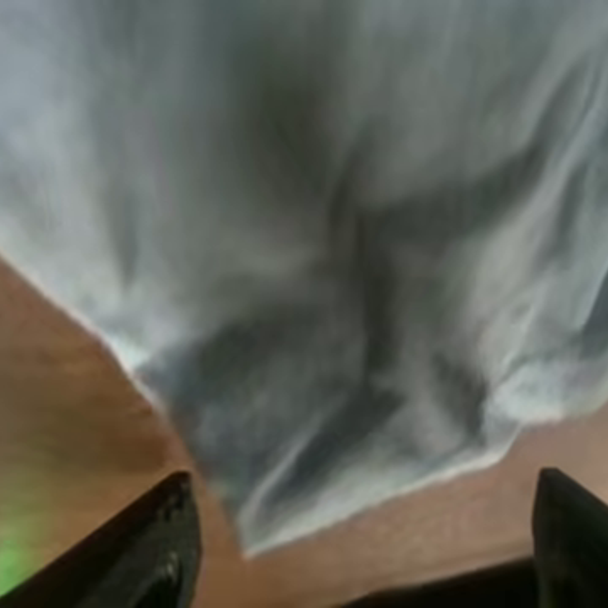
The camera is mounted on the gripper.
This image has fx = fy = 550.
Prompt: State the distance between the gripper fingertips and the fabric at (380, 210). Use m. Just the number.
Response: 0.051

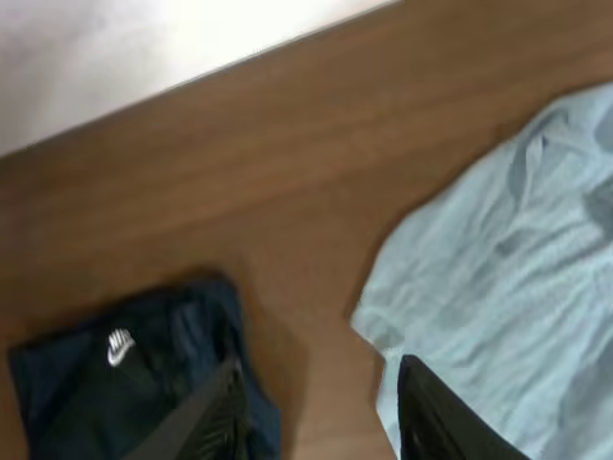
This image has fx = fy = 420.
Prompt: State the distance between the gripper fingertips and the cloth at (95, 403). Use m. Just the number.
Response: 0.367

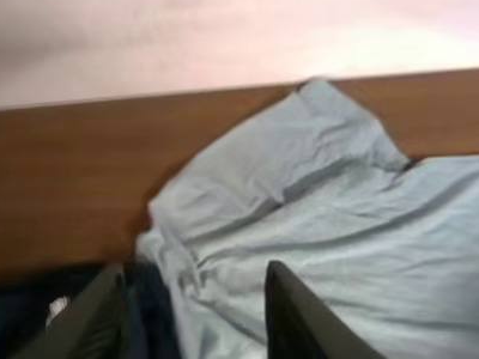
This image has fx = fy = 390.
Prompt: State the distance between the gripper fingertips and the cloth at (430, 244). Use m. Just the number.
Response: 0.407

